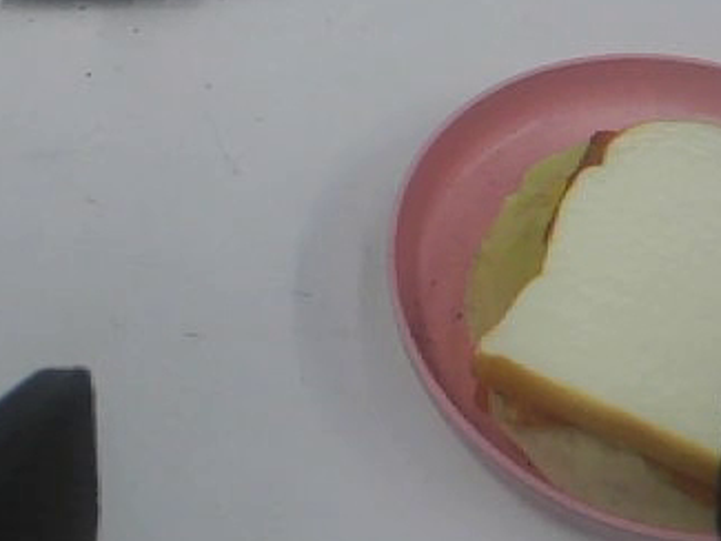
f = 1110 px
Which one is more in the foreground, point (25, 7) or point (178, 386)? point (178, 386)
Compute the depth of the sandwich at pixel (677, 291) in camera coordinates. (in centimetres) 36.5
In this picture, how far from the camera is point (114, 475) (centimetres)? 39.2
How far into the scene is point (546, 320), counting from the camera (centimetres)? 36.1
How far from the camera would you say point (300, 127) is (centimetres)? 48.2
Point (154, 96) or point (351, 409): which one is farther away from the camera? point (154, 96)
What's the length of the vector from point (546, 320) to the sandwich at pixel (677, 291) (centimetres)? 4.5
